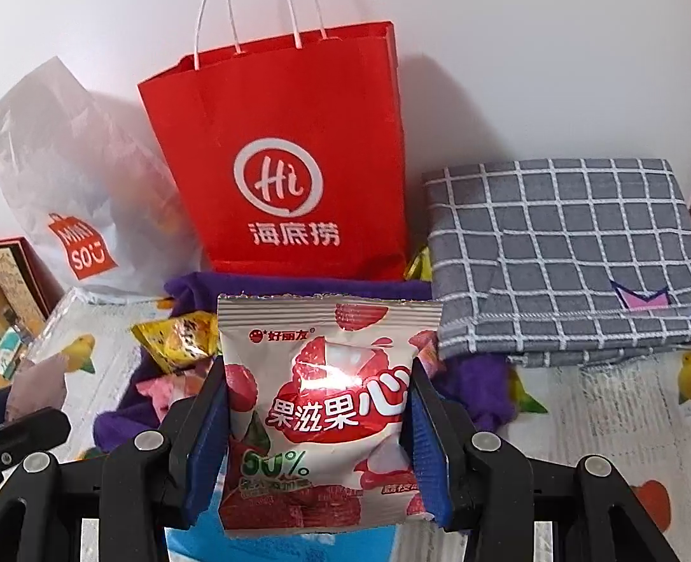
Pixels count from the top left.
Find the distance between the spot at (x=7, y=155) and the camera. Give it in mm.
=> Somewhere near 272 millimeters.
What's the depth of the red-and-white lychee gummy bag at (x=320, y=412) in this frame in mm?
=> Somewhere near 101 millimeters.
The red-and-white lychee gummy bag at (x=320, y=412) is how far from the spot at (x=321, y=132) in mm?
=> roughly 261 millimeters
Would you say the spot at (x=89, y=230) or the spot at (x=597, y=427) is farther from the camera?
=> The spot at (x=89, y=230) is further away.
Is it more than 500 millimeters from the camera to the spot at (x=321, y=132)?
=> No
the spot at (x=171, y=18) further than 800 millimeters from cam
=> No
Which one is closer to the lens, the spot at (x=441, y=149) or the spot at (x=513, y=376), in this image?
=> The spot at (x=513, y=376) is closest.
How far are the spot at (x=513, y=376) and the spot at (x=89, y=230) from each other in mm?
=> 478 millimeters
